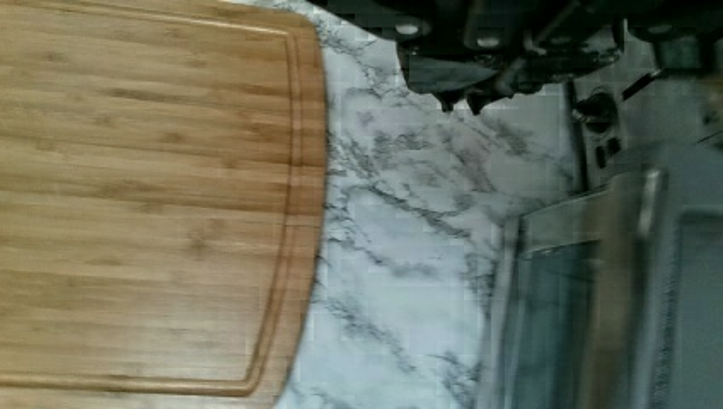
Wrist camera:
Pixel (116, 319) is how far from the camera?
about 13.2 inches
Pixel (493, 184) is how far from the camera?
about 16.5 inches
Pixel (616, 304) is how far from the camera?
about 7.2 inches
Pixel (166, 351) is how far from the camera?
about 13.2 inches
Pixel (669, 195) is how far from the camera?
about 7.3 inches
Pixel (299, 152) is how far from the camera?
about 15.0 inches
